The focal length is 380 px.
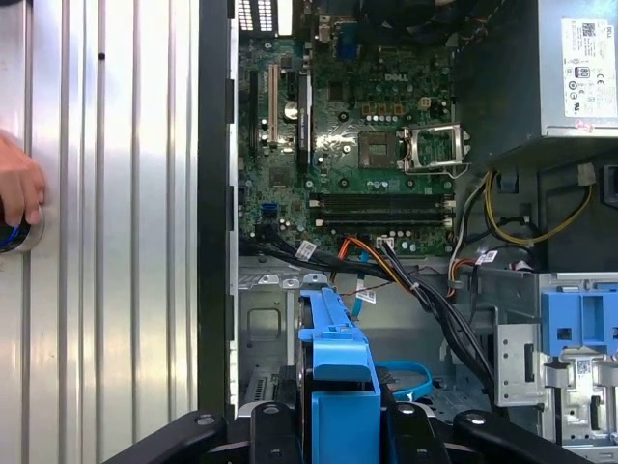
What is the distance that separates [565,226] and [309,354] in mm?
375

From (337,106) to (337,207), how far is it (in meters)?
0.114

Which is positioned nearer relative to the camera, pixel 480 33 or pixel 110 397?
pixel 480 33

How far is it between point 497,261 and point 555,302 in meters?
0.147

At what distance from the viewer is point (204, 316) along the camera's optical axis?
259 millimetres

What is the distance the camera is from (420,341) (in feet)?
1.451

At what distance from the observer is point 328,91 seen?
16.86 inches

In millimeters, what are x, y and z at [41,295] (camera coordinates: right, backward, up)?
(-296, -421, -64)

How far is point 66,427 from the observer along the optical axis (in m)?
0.418

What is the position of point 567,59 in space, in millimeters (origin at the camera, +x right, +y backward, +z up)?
(203, -295, 139)

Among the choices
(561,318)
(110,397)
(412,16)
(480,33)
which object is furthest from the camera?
(110,397)

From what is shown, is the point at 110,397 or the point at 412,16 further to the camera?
the point at 110,397

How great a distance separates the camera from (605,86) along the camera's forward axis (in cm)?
29.6

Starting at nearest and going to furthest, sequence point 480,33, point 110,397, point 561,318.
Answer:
point 561,318 < point 480,33 < point 110,397

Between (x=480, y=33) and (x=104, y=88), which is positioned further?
(x=104, y=88)

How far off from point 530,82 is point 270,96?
247mm

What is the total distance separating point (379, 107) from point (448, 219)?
147 mm

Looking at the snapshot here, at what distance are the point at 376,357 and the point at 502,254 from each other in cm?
18.4

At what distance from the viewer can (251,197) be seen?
1.375 ft

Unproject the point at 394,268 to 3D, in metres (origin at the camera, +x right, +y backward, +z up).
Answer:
(0.085, -0.376, -0.030)

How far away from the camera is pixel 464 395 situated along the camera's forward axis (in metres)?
0.405

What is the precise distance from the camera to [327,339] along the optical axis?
0.134m

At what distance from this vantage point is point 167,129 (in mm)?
436
